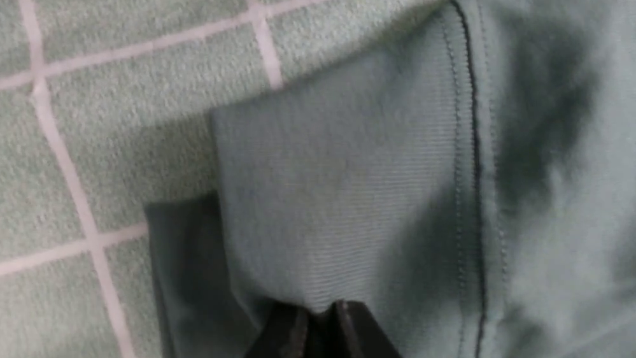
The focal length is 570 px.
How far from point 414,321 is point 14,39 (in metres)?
0.103

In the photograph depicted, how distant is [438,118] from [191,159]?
5.4 centimetres

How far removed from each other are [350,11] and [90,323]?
0.283ft

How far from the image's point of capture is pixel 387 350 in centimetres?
9.3

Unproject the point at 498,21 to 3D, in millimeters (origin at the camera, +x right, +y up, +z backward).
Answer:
(39, 34, -127)

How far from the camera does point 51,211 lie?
0.120 meters

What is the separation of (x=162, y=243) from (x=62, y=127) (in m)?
0.032

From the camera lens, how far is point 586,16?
0.128 m

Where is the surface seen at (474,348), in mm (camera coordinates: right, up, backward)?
(32, -35, -118)

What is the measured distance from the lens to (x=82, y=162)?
12.0 cm

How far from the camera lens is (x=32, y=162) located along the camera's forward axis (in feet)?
0.394

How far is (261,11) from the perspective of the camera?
0.408ft

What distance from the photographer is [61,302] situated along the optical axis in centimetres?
11.9

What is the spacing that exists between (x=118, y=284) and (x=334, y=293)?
46mm

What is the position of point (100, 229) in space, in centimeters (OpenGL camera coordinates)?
(-4.6, -1.1, -12.0)

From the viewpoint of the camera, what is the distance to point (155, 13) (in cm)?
12.3

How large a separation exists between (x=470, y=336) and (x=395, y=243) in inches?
0.96

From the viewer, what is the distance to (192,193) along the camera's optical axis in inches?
4.84
